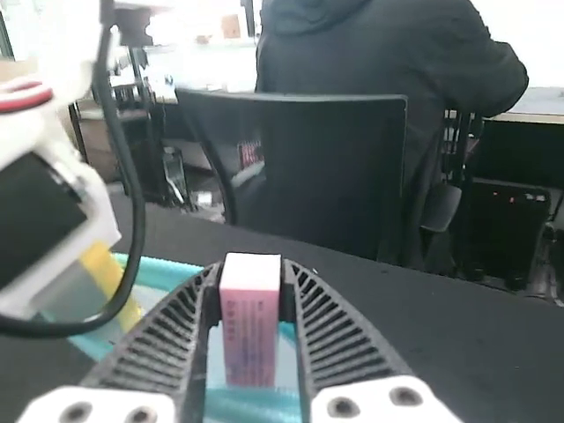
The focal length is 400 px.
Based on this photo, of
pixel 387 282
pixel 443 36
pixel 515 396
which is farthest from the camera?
pixel 443 36

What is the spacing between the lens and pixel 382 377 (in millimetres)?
83

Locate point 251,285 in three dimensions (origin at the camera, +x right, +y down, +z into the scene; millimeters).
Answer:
(-8, 23, 117)

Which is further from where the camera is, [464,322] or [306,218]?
[306,218]

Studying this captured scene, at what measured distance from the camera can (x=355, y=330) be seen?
0.095 metres

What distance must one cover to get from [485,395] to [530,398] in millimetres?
30

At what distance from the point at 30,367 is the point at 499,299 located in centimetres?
41.7

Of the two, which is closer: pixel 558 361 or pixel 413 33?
pixel 558 361

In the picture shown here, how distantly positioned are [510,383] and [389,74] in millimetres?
460

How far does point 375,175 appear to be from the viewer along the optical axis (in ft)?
2.011

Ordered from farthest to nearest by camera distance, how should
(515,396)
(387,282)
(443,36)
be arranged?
1. (443,36)
2. (387,282)
3. (515,396)

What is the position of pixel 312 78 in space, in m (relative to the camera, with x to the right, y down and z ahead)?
(0.060, -0.220, 0.681)

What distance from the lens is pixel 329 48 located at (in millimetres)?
645

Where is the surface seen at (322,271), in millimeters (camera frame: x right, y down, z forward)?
(48, 68, 422)

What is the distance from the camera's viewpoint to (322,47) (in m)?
0.650

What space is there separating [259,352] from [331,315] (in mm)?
41

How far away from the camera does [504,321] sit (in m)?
0.343

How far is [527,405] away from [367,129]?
39.2cm

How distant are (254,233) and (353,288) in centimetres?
15.7

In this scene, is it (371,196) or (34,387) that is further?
(371,196)

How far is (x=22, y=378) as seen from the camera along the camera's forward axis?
1.091ft

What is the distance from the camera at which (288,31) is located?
2.218ft

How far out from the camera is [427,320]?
0.352m
